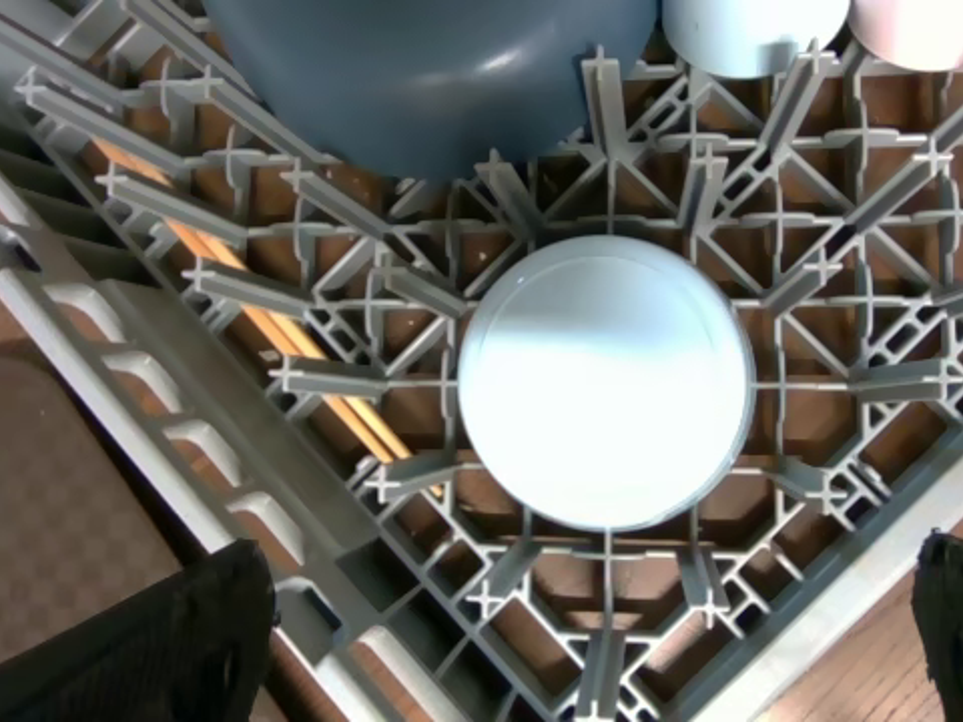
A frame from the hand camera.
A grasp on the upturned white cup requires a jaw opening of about 10.1 centimeters.
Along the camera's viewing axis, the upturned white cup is 21.9 centimeters out.
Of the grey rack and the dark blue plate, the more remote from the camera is the grey rack.
